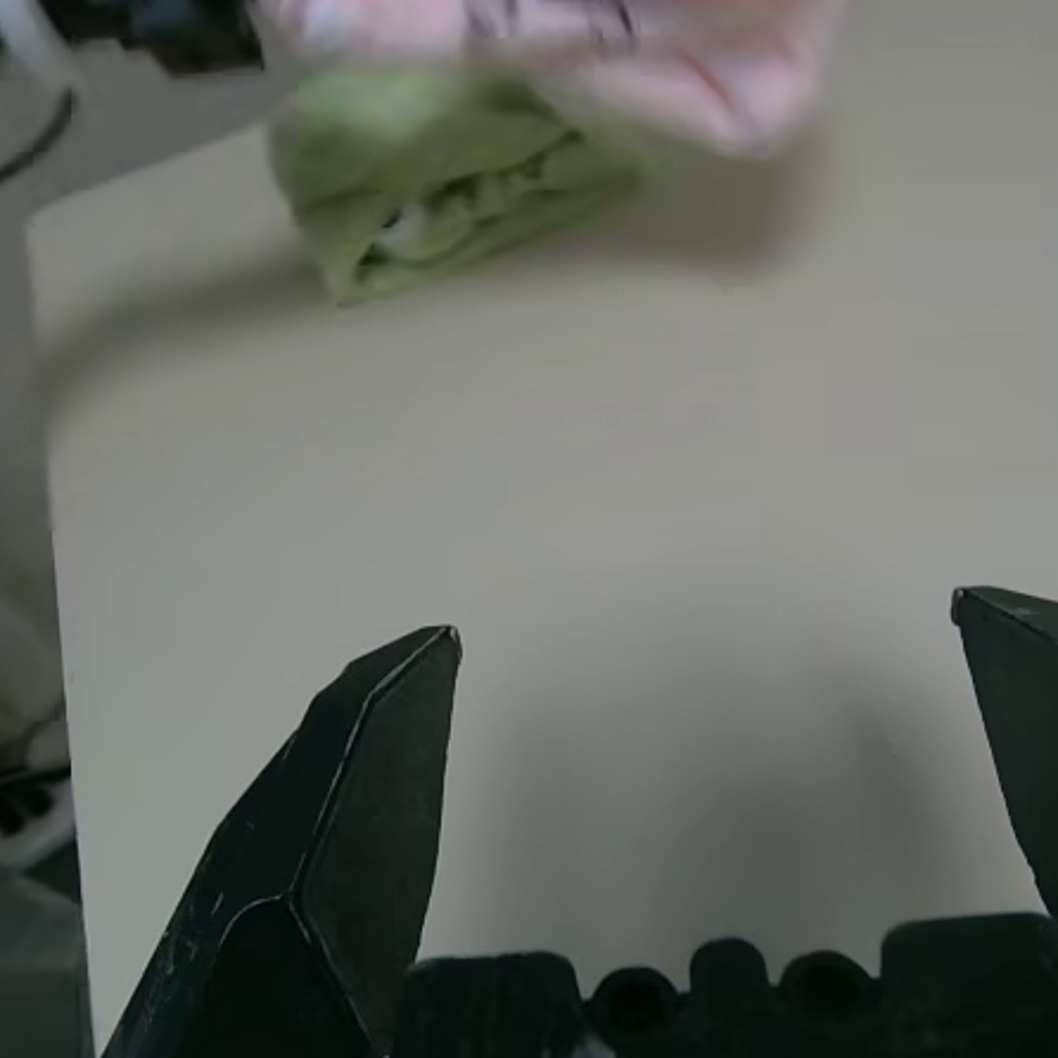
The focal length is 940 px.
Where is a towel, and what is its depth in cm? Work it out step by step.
Pixel: (416, 171)
Opposite edges: (292, 210), (547, 107)
Span in pixels = sqrt((547 - 292)**2 + (210 - 107)**2) = 275 px
True span ~ 11.7 cm
Distance from the camera = focal length * true span / span in pixels = 940 * 11.7 / 275 = 40.0 cm
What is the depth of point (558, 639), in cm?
22.1
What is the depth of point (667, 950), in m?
0.170
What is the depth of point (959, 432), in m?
0.263
